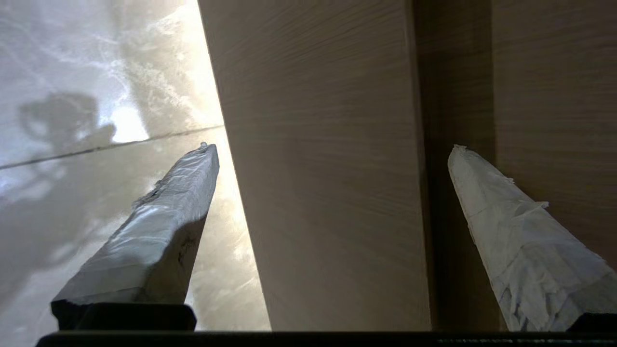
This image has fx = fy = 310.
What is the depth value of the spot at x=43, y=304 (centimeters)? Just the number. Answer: 39.5
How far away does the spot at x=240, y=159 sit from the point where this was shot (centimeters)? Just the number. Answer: 26.0
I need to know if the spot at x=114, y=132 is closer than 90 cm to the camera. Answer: Yes.
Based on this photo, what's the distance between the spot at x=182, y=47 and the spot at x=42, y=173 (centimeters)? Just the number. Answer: 24.6
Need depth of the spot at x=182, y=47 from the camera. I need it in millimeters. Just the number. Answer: 455
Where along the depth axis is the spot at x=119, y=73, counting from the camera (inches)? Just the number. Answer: 16.4
